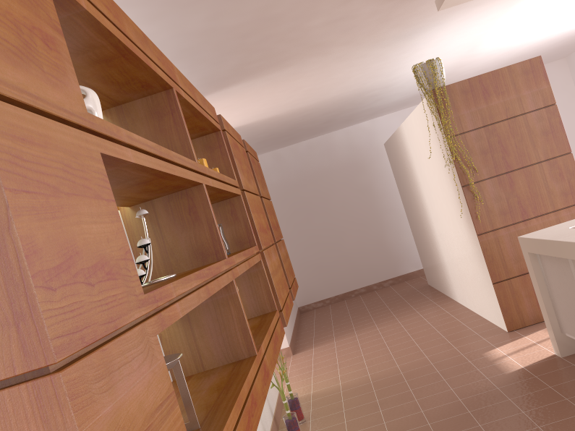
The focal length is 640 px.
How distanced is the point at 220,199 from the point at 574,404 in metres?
2.08

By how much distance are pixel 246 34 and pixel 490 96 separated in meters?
2.16

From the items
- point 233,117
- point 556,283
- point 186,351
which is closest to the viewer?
point 186,351

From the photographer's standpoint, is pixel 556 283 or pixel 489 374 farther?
pixel 489 374

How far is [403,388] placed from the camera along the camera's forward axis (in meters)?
4.43

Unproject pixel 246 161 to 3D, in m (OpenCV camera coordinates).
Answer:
(-0.27, -0.35, 4.16)

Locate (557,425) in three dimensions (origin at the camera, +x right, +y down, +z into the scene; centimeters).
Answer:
(130, 102, 308)

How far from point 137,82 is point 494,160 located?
3.67m

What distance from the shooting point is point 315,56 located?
4.92 meters

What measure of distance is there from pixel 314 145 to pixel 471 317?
454 cm

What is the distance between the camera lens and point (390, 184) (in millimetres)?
9737

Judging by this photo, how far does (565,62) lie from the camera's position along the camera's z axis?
961 centimetres

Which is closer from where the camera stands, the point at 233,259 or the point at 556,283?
the point at 233,259

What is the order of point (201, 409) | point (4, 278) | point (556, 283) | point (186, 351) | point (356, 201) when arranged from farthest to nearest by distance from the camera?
point (356, 201) > point (556, 283) > point (186, 351) > point (201, 409) > point (4, 278)

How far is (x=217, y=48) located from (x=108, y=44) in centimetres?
247

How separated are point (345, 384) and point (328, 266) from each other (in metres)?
4.80

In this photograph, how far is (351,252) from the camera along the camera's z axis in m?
9.75

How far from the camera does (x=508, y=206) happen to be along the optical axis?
5.00 metres

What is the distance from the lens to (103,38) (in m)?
1.55

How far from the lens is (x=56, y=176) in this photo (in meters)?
0.91

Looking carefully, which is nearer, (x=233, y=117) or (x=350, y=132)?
(x=233, y=117)

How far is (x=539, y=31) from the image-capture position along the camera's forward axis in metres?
6.79

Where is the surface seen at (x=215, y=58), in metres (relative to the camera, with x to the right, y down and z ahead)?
(-0.46, -1.02, 4.18)
